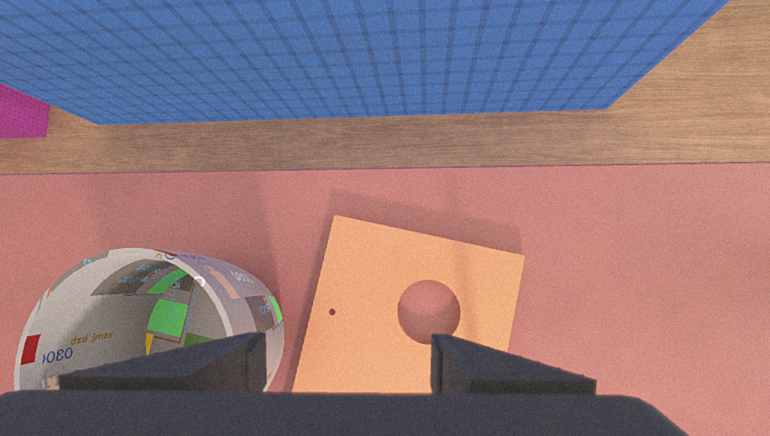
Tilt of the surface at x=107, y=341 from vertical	6°
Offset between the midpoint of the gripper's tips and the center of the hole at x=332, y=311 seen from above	0.056 metres
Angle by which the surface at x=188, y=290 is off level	0°
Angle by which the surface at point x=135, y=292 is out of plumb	8°
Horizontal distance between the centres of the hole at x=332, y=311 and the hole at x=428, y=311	0.082 metres
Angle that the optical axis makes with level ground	80°
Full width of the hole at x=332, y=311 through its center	0.006 metres
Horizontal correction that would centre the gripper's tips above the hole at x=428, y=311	0.027 metres
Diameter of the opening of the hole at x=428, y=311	0.053 metres
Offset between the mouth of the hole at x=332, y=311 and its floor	0.005 metres
